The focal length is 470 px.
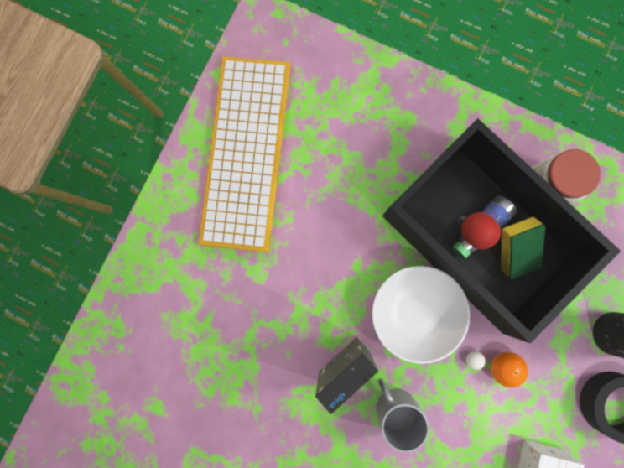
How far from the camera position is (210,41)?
5.558 feet

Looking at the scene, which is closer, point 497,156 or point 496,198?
point 497,156

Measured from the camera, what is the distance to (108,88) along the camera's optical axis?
1696 mm

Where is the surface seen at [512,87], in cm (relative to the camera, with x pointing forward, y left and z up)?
(162.9, -68.7, 50.1)

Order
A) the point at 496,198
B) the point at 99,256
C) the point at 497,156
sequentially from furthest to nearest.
1. the point at 99,256
2. the point at 496,198
3. the point at 497,156

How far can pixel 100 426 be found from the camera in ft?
2.820

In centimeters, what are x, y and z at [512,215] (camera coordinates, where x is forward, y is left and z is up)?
(82.2, -34.7, 3.1)

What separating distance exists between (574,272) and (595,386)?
0.204 m

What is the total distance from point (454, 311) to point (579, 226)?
9.50 inches

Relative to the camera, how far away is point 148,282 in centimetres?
87.9

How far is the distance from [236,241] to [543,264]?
1.812 feet

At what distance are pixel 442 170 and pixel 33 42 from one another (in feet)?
3.582

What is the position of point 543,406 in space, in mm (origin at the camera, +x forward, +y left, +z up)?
(827, -406, -302)

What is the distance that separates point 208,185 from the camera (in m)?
0.876

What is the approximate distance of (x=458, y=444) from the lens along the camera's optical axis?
828 mm

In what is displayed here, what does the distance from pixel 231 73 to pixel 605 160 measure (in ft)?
2.307

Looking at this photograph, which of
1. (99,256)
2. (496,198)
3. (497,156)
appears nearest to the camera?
(497,156)

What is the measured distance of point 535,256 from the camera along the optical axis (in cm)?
80.3

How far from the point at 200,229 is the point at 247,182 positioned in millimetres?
122

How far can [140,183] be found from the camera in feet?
5.446

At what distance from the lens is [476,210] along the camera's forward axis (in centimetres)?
86.0

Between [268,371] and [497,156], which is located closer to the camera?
[497,156]

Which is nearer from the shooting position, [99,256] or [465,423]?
[465,423]
